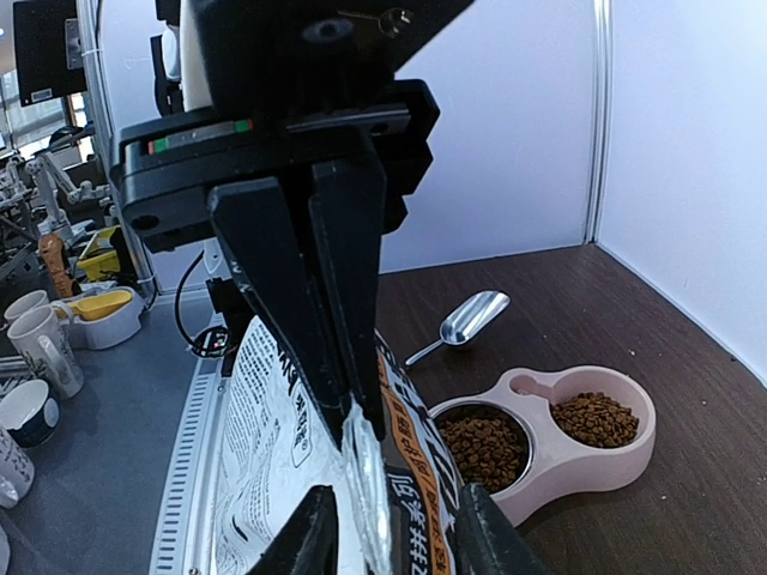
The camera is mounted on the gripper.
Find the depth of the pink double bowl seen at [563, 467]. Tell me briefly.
Looks like 0.343 m.
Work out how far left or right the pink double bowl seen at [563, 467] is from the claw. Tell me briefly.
From here, 0.167 m right.
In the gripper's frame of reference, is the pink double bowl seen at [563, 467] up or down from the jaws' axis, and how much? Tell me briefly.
Go 0.213 m down.
